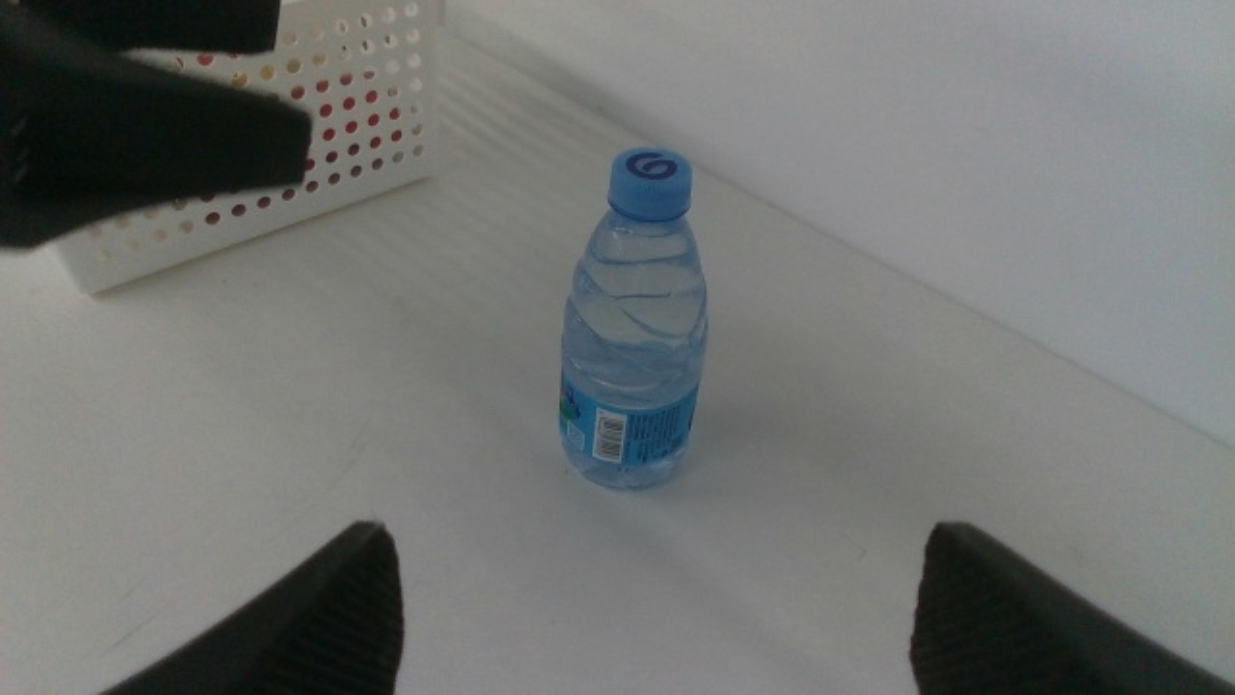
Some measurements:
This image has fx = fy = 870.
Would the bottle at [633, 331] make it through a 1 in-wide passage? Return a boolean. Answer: False
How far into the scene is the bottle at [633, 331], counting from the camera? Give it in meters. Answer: 0.36
